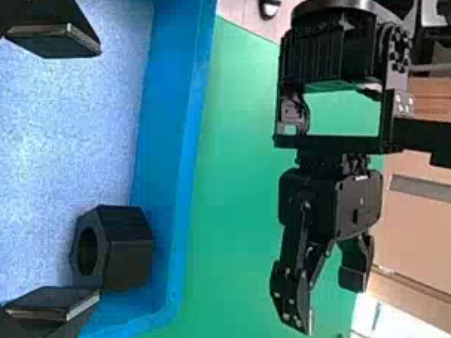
Operator: The black hexagonal nut — how wide is it in reality, in meters? No need to be exact.
Robot: 0.09 m or so.
